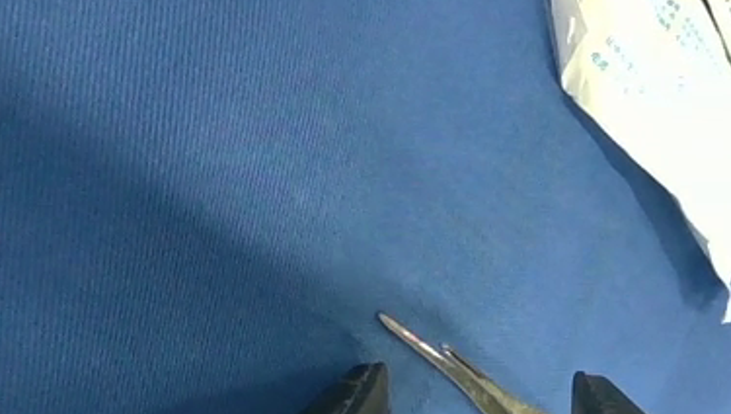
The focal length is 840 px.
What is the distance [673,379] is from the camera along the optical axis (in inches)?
8.41

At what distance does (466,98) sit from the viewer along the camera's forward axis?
0.152 m

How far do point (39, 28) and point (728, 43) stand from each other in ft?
0.512

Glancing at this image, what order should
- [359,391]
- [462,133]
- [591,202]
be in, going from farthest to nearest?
[591,202] > [462,133] > [359,391]

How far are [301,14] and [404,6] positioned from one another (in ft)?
0.065

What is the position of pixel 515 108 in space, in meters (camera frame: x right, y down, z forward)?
(0.029, -0.019, 0.161)

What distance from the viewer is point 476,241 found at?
0.159 meters

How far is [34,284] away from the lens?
0.363ft

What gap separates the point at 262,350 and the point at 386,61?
0.050 m

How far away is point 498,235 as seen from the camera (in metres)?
0.163

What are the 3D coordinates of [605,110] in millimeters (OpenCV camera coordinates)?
(49, -20, 169)

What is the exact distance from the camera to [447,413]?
0.162m

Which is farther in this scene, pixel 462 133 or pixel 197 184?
pixel 462 133

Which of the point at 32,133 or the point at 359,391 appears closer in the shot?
the point at 32,133

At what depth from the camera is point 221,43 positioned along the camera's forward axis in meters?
0.122

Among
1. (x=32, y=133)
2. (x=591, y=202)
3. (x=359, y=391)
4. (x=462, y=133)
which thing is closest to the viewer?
(x=32, y=133)

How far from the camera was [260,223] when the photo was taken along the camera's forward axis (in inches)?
5.10

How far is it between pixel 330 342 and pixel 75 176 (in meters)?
0.049

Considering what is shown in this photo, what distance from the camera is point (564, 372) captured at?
0.183m

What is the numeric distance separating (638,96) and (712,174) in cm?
3.6

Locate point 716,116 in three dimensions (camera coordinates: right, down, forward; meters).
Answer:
(0.081, -0.021, 0.188)

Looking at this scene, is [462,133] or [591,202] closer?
[462,133]

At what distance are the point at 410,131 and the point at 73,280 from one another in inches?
2.32
